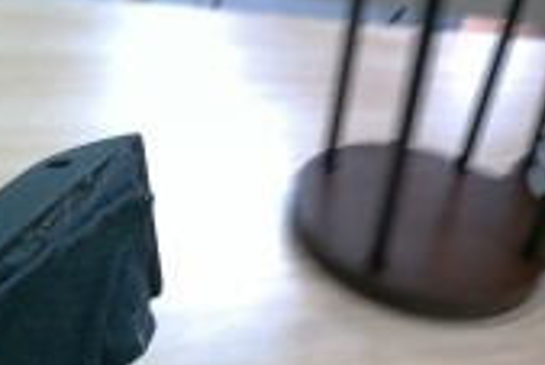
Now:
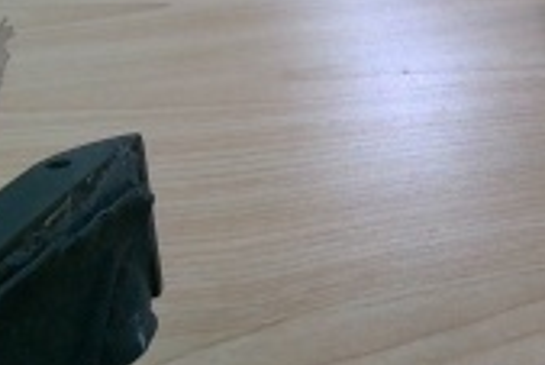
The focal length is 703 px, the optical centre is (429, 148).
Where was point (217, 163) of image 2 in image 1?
out of view
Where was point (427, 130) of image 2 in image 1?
hidden
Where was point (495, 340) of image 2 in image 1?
out of view
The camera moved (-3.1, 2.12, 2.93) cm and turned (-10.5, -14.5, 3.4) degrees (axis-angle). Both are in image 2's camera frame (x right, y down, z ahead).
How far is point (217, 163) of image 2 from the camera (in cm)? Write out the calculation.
Match in image 1: out of view, so can't triangulate
Depth by eye ≈ 18.9 cm
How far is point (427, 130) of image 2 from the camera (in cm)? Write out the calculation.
Match in image 1: hidden, so can't triangulate
Depth by eye ≈ 20.6 cm
